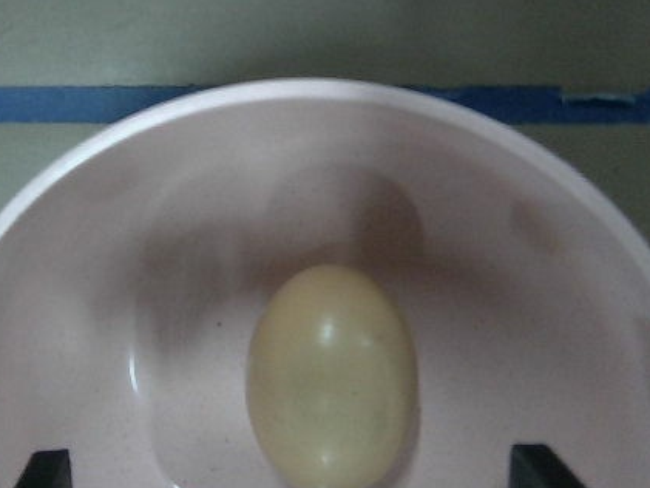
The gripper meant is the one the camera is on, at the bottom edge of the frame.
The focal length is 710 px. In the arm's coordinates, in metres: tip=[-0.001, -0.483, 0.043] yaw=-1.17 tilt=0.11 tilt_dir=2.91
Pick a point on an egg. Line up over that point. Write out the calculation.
Egg: pixel (329, 365)
Going straight down, the gripper lands at: (284, 443)
Offset right in the picture ≈ 0.010 m
Offset up in the picture ≈ 0.019 m
Picture right, in the arm's axes = (cos(yaw), sin(yaw)) = (cos(-1.17), sin(-1.17)) = (0.390, -0.921)
Picture up, in the arm's axes = (-sin(yaw), cos(yaw)) = (0.921, 0.390)
Move = offset right · picture right + offset up · picture up = 0.010 · (0.390, -0.921) + 0.019 · (0.921, 0.390) = (0.021, -0.002) m
Goal = tip + move = (-0.001, -0.483) + (0.021, -0.002) = (0.020, -0.485) m
Length of the move = √(0.021² + (-0.002)²) = 0.021 m
Lined up before moving (within 0.02 m)? 0.021 ≥ 0.02, so no
